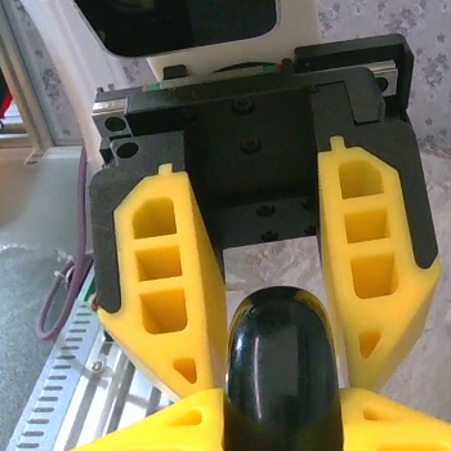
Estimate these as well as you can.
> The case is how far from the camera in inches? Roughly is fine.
The case has a depth from the camera of 3 inches.
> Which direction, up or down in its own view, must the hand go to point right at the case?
Judging by the wrist camera, the tool tip reaches alignment with the case by moving up.
